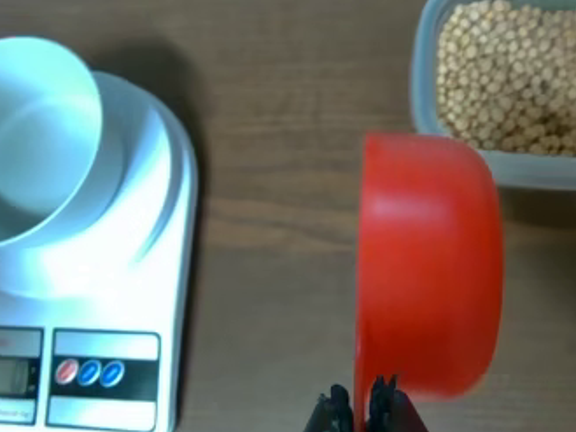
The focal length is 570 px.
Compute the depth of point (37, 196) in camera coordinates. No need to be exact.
It's roughly 352 millimeters from the lens.
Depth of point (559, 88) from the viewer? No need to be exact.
284 millimeters, roughly.
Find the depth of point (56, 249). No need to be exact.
Approximately 337 millimeters.
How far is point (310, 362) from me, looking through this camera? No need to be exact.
Roughly 322 millimeters from the viewpoint.
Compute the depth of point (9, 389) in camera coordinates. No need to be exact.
The camera is 343 millimeters from point (9, 389).
